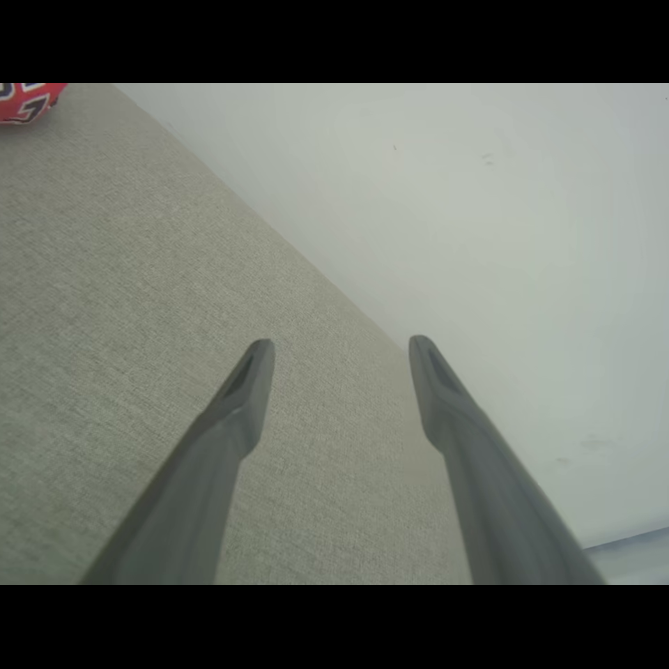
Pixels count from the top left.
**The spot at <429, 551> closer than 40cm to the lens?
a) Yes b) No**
a)

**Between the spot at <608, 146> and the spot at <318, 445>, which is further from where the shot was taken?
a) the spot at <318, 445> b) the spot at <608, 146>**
b)

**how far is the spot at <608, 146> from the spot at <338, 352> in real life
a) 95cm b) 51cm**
b)

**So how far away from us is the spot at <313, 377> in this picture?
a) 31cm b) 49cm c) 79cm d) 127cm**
a)

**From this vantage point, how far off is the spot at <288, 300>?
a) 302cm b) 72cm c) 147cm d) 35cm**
d)

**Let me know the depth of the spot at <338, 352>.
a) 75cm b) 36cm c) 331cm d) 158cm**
b)

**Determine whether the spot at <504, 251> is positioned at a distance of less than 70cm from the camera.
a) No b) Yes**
b)

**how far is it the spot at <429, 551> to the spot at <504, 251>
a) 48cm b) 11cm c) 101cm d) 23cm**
a)

